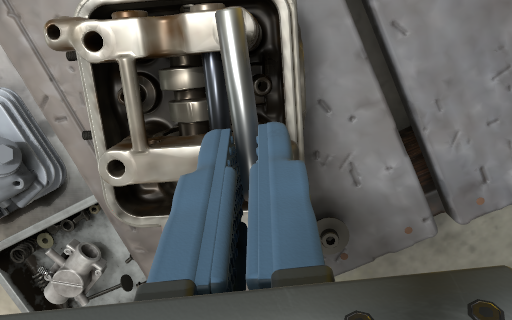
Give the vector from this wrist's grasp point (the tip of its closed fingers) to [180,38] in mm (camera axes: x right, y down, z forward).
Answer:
(-28, -49, 9)

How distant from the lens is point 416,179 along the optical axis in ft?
0.90

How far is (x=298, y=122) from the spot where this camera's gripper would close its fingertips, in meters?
0.06

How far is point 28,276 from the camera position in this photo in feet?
1.69

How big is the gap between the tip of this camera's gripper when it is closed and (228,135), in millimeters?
16

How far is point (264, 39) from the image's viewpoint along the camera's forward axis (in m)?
0.22

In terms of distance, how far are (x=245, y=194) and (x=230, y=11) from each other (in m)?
0.07

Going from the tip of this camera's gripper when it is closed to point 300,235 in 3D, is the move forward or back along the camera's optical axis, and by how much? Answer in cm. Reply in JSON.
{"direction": "back", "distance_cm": 6.3}

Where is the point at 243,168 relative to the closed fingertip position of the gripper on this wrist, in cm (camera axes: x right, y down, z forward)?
(-0.2, 0.4, -0.4)

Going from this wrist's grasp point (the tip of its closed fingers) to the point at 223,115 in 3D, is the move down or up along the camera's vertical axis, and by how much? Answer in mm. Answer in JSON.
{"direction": "up", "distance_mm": 19}

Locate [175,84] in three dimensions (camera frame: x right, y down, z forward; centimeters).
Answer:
(-3.9, -3.6, 19.1)

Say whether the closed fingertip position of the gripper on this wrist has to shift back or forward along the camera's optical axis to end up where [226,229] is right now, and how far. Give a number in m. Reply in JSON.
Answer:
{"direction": "back", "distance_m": 0.055}

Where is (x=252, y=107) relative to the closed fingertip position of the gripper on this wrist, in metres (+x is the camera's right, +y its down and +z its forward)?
(0.001, -0.018, -0.009)

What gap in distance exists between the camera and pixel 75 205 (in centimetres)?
45.5

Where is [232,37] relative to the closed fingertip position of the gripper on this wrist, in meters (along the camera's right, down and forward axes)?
(-0.006, -0.041, -0.017)

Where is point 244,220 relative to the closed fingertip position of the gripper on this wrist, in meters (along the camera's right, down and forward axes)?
(-0.004, 0.034, 0.066)

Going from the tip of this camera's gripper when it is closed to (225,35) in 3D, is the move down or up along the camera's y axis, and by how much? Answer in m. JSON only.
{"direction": "up", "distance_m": 0.042}

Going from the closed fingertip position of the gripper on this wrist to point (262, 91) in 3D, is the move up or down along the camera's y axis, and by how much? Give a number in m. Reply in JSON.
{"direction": "up", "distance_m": 0.035}
